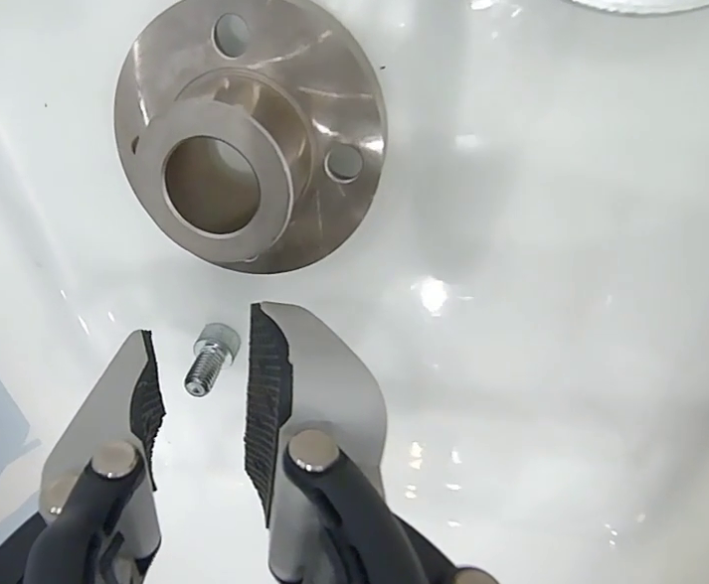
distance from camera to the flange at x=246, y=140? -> 0.08 m
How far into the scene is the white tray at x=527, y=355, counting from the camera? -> 0.13 m
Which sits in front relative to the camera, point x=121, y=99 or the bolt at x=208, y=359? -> Point x=121, y=99
